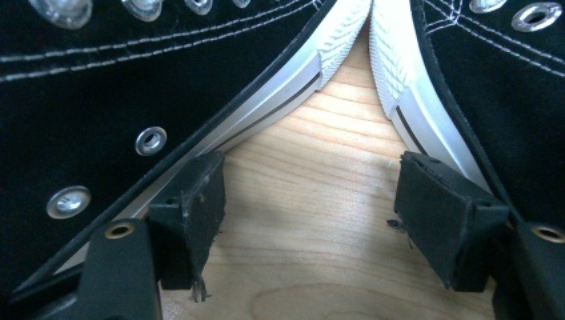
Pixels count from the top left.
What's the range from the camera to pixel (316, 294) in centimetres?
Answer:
12 cm.
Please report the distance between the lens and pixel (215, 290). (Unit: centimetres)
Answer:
13 cm.
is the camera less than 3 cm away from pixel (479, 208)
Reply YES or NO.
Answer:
NO.
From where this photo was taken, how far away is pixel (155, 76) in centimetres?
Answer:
8 cm.
